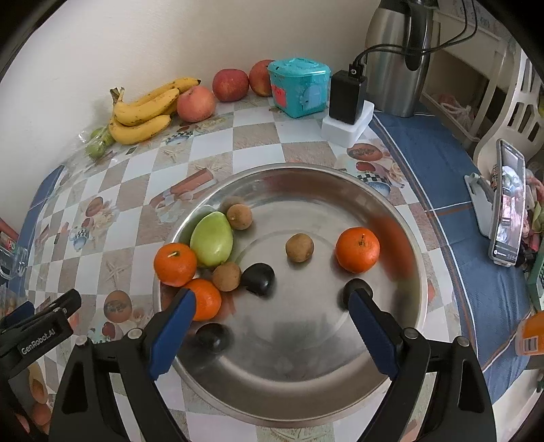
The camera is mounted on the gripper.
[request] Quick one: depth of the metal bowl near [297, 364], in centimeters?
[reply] 15.1 centimeters
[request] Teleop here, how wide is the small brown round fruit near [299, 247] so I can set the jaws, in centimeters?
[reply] 2.5 centimeters
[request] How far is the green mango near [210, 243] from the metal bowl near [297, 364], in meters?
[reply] 0.129 meters
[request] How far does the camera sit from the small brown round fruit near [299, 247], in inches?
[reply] 6.9 inches
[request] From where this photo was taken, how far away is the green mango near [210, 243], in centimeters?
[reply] 17.5 centimeters
